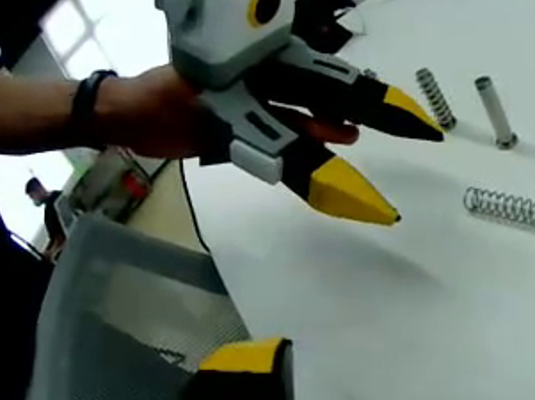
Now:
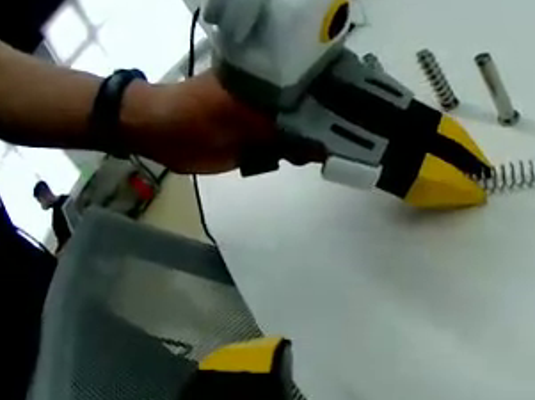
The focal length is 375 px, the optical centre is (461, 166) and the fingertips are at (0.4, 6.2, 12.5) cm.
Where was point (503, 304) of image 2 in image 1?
[500, 319]
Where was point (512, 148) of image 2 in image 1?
[510, 169]
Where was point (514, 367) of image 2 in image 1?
[509, 376]
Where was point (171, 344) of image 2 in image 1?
[165, 353]
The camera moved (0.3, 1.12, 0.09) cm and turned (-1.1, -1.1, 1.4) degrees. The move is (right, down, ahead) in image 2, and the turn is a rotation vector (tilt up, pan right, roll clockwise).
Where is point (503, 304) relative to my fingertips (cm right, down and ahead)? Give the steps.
In image 1: (500, 319)
Lens distortion: too large to triangulate
Estimated depth ≈ 18.0 cm
Right of the camera ≈ 2.2 cm
Down from the camera ≈ 7.0 cm
From the fingertips = (right, down, depth) - fingertips = (2.2, 7.0, 18.0) - (0.4, 6.2, 12.5) = (1.8, 0.8, 5.5) cm
Would closing now pinch that exact spot? no
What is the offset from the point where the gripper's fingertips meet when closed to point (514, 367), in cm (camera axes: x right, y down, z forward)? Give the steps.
In image 1: (509, 376)
Lens distortion: too large to triangulate
Estimated depth ≈ 15.4 cm
Right of the camera ≈ 2.5 cm
Down from the camera ≈ 9.3 cm
From the fingertips = (right, down, depth) - fingertips = (2.5, 9.3, 15.4) - (0.4, 6.2, 12.5) = (2.1, 3.1, 2.9) cm
Would closing now pinch that exact spot? no
